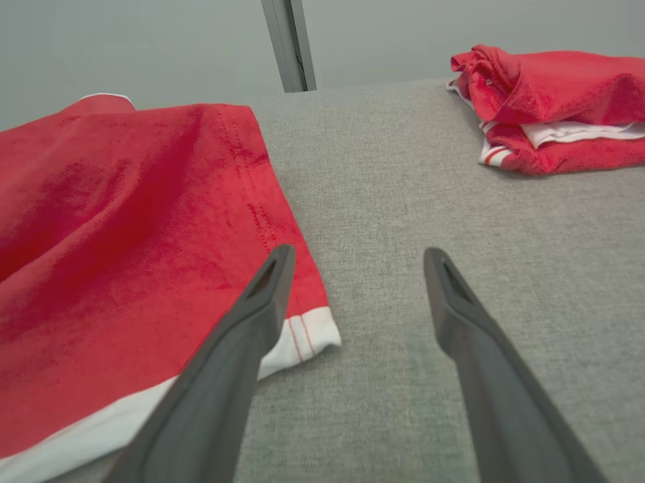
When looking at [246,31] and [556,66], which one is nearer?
[556,66]

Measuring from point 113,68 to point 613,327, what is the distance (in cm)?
81.6

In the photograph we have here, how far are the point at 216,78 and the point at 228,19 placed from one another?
0.357 feet

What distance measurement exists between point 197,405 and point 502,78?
0.25 metres

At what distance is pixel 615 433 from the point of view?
94mm

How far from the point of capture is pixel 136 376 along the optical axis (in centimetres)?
13.6

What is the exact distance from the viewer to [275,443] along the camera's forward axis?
0.378 feet

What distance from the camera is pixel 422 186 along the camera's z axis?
19.1 cm

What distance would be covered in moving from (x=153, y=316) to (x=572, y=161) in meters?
0.24

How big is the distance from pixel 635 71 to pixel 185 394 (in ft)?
0.91

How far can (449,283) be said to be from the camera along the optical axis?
0.08 meters

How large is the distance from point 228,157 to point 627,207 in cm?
21.9

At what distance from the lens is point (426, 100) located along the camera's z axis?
0.28 metres

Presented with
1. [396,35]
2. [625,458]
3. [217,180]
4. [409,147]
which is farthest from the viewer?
[396,35]

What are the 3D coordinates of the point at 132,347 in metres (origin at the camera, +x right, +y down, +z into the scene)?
(-0.078, 0.044, 0.145)

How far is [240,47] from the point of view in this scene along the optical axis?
593mm

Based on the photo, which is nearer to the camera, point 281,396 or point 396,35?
point 281,396

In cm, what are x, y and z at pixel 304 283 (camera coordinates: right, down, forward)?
(-0.7, 1.8, 14.6)

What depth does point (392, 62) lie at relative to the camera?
0.58 m

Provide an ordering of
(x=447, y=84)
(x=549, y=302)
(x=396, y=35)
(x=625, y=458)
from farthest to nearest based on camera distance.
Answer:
(x=396, y=35), (x=447, y=84), (x=549, y=302), (x=625, y=458)

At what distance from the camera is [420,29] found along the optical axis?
1.752 feet

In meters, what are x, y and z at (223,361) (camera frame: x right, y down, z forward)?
(-0.020, 0.025, 0.071)
